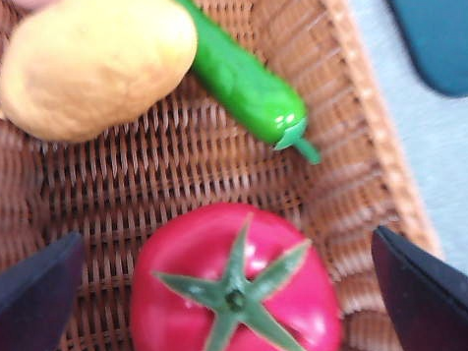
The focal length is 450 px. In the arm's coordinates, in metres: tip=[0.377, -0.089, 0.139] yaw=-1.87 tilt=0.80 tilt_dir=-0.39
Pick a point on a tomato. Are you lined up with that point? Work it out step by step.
Tomato: pixel (237, 301)
Going straight down, the gripper lands at: (224, 262)
Offset right in the image ≈ 0.004 m
Offset up in the image ≈ -0.012 m
Image right, in the arm's axes = (cos(yaw), sin(yaw)) = (cos(-1.87), sin(-1.87)) = (-0.295, -0.956)
Image up, in the arm's axes = (-sin(yaw), cos(yaw)) = (0.956, -0.295)
Move = offset right × image right + offset up × image up = 0.004 × (-0.295, -0.956) + (-0.012) × (0.956, -0.295) = (-0.013, 0.000) m
New position = tip + move = (0.377, -0.089) + (-0.013, 0.000) = (0.364, -0.089) m
Distance to move = √((-0.013)² + 0.000²) = 0.013 m
Lined up (within 0.02 m)? 0.013 < 0.02, so yes
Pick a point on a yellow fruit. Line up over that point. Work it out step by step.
Yellow fruit: pixel (95, 60)
Going straight down, the gripper lands at: (224, 262)
Offset right in the image ≈ -0.054 m
Offset up in the image ≈ 0.085 m
Image right, in the arm's axes = (cos(yaw), sin(yaw)) = (cos(-1.87), sin(-1.87)) = (-0.295, -0.956)
Image up, in the arm's axes = (-sin(yaw), cos(yaw)) = (0.956, -0.295)
Move = offset right × image right + offset up × image up = -0.054 × (-0.295, -0.956) + 0.085 × (0.956, -0.295) = (0.097, 0.027) m
New position = tip + move = (0.377, -0.089) + (0.097, 0.027) = (0.474, -0.062) m
Distance to move = √(0.097² + 0.027²) = 0.101 m
Lined up before the move (within 0.02 m)? 0.101 ≥ 0.02, so no
